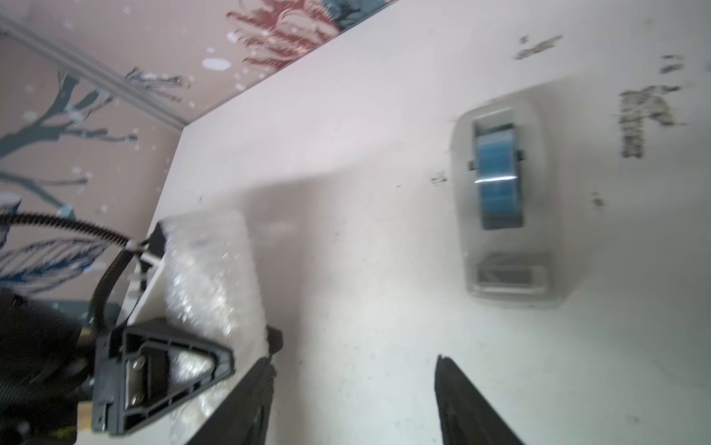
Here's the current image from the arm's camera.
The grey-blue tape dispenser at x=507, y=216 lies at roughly 15.6 cm from the camera.
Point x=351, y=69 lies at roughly 34.4 cm from the camera.
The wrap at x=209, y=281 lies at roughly 19.8 cm from the camera.
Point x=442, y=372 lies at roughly 8.9 cm from the camera.
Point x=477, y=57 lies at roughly 23.9 cm from the camera.
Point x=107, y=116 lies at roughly 61.6 cm from the camera.
